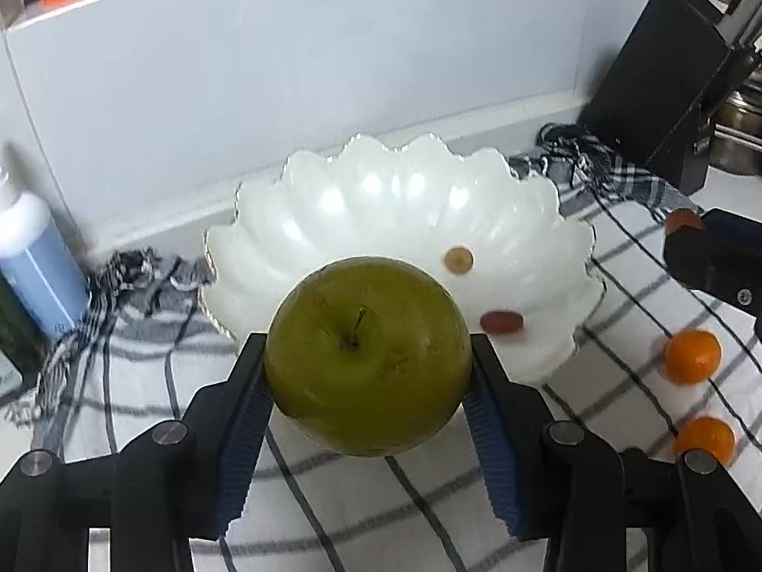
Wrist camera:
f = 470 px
**Question:** Quick one: tapping the green apple to move it farther from the black knife block at pixel (646,110). left or right side, as seen in the image?
**Answer:** Right.

**Question:** Suppose someone insists the black knife block at pixel (646,110) is not closer to the camera than the green apple. Are they wrong or right?
**Answer:** Right.

**Question:** To help someone find the green apple, should I tell them to look left of the black knife block at pixel (646,110) in the image?
**Answer:** Yes.

**Question:** In a depth visualization where nearer surfaces are drawn brighter, which would appear darker, the green apple or the black knife block at pixel (646,110)?
**Answer:** The black knife block.

**Question:** Suppose the gripper picks items starting from the bottom of the frame and working up. Which of the black knife block at pixel (646,110) or the green apple does it pick first?
**Answer:** The green apple.

